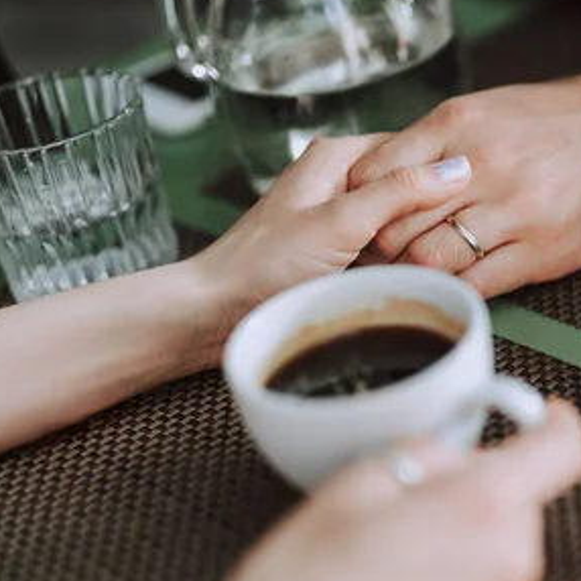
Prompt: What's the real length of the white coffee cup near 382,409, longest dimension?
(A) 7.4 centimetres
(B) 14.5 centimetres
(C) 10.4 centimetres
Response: C

